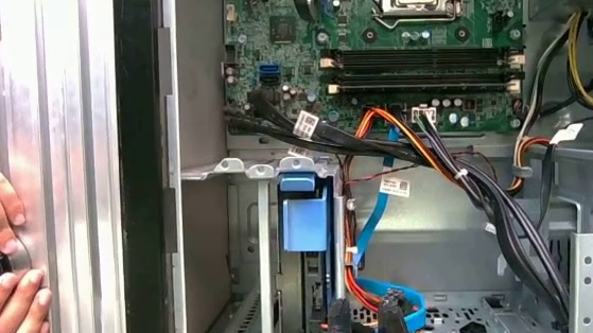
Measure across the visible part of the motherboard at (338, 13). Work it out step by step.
Real size ≈ 24.3 cm
Endpoints: (224, 13), (522, 13)
Apparent size = 522 − 224 = 298 px
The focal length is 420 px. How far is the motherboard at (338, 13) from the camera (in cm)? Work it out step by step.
Depth = focal length × real size ÷ apparent size = 420 × 24.3 ÷ 298 = 34.2 cm
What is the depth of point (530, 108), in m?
0.335
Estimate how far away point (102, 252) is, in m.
0.381
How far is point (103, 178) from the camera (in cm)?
37.5
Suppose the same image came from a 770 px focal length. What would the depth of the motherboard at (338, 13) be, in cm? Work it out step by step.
Depth = focal length × real size ÷ apparent size = 770 × 24.3 ÷ 298 = 62.8 cm
